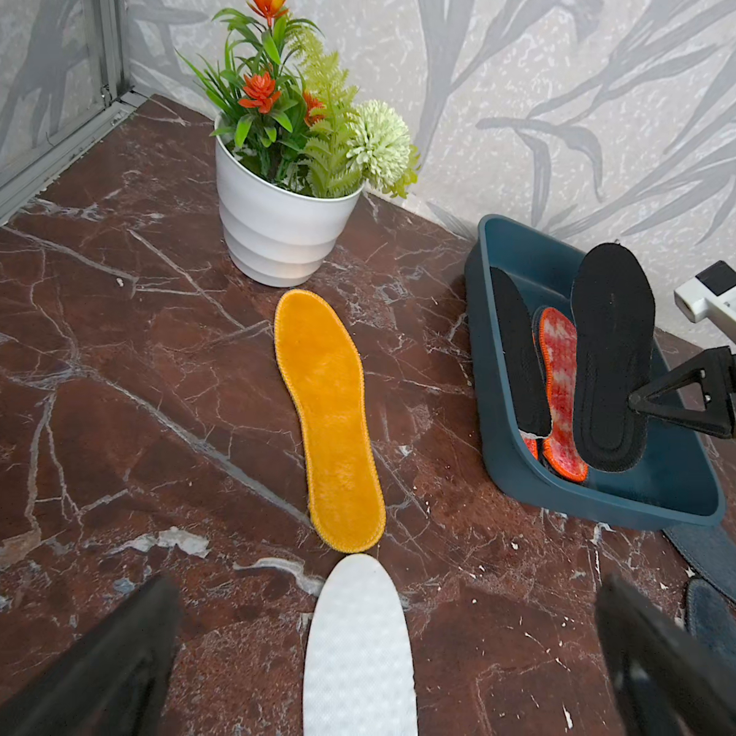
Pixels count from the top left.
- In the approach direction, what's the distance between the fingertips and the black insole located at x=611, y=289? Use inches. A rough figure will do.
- Still 13 in.
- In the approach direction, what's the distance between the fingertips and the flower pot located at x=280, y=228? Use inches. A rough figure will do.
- Still 11 in.
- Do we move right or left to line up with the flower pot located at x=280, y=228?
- Left.
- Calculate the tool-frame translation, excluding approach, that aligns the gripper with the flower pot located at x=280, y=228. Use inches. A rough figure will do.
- It's 4 in left and 1 in up.
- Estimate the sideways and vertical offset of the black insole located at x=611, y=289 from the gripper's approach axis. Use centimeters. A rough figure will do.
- Shift 22 cm right and 4 cm down.
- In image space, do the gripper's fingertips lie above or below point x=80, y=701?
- In the image, the gripper's fingertips are above point x=80, y=701.
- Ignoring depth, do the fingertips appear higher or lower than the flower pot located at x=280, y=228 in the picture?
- The fingertips are lower in the picture.
